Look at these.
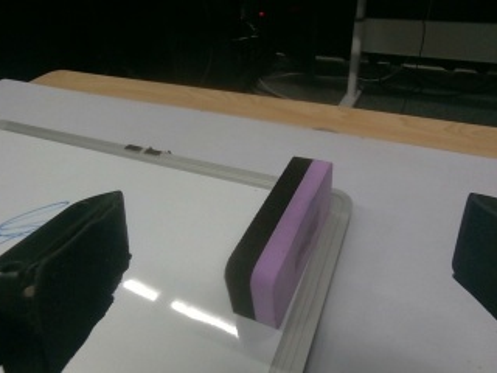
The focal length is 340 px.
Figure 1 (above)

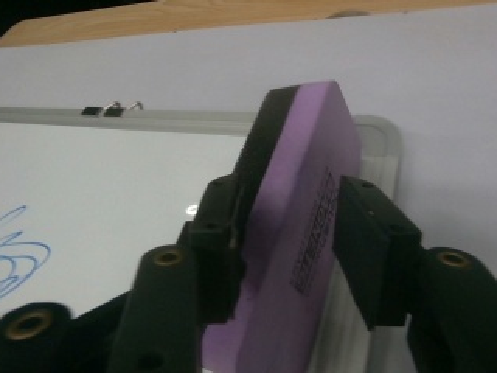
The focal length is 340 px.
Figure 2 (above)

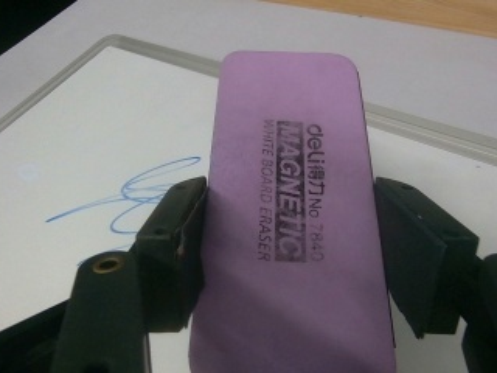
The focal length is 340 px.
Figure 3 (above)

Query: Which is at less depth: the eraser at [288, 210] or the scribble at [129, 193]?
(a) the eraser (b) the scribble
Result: (a) the eraser
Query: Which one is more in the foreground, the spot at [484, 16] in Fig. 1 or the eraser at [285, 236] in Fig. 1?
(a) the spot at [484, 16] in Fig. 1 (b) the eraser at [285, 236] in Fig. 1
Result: (b) the eraser at [285, 236] in Fig. 1
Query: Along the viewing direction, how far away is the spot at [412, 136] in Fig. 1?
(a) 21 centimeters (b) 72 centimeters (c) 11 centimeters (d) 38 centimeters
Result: (d) 38 centimeters
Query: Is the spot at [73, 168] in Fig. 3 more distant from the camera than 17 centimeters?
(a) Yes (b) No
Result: (a) Yes
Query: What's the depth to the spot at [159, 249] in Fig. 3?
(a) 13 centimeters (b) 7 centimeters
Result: (b) 7 centimeters
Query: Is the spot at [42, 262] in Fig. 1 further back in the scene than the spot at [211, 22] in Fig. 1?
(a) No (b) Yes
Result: (a) No
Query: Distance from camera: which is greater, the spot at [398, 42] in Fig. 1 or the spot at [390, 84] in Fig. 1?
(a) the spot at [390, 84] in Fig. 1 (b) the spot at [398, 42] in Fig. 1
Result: (a) the spot at [390, 84] in Fig. 1
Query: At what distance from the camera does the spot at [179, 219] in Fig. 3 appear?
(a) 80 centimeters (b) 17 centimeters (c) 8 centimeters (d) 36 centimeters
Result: (c) 8 centimeters
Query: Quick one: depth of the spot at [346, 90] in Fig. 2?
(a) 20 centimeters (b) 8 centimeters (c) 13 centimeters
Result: (a) 20 centimeters
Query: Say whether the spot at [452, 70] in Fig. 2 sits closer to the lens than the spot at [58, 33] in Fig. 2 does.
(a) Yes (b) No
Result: (a) Yes
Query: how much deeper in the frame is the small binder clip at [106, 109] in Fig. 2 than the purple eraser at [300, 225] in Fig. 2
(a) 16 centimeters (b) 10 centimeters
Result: (a) 16 centimeters
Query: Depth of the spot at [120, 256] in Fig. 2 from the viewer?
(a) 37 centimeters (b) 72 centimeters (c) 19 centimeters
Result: (c) 19 centimeters
